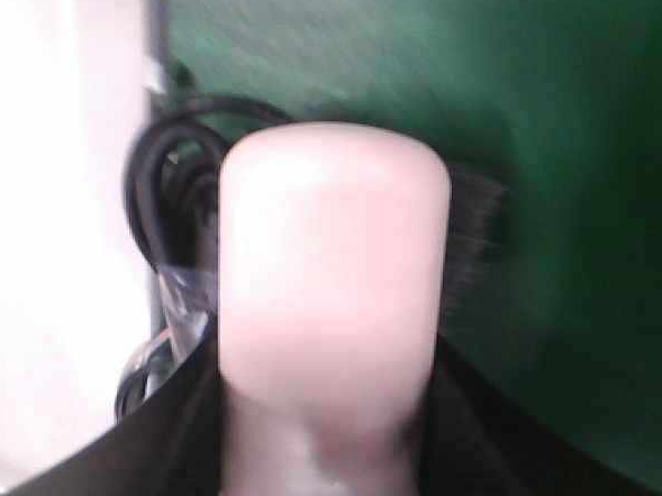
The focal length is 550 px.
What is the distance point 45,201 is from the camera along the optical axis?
163 mm

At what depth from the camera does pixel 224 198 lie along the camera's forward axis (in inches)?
4.09

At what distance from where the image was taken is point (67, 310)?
0.576 feet

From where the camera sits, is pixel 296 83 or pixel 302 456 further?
pixel 296 83

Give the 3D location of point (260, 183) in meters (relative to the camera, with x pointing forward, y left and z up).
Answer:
(0.097, 0.012, 0.011)

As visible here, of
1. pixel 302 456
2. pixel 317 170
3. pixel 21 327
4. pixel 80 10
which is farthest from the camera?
pixel 21 327

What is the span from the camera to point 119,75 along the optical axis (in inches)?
5.76

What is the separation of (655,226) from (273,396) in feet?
0.318

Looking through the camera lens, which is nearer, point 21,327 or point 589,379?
point 589,379

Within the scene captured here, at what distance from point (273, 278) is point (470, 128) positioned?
6.4 centimetres

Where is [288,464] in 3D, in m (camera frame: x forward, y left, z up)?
(0.071, 0.005, -0.027)

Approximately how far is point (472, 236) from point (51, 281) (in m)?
0.127

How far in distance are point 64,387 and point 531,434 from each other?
0.523ft

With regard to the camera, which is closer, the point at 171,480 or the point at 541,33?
the point at 171,480

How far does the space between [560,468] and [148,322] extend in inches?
5.05

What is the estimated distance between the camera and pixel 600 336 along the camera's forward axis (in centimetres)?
14.2

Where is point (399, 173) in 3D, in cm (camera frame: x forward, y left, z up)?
(9.7, -1.2, 1.3)

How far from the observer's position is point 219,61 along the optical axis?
5.51 inches

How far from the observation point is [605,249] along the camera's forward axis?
135 millimetres

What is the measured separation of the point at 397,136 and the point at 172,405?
60mm

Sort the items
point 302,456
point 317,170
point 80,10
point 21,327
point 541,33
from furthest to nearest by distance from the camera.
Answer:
point 21,327, point 80,10, point 541,33, point 317,170, point 302,456

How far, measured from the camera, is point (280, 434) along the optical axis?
79mm

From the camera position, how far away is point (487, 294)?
0.479ft
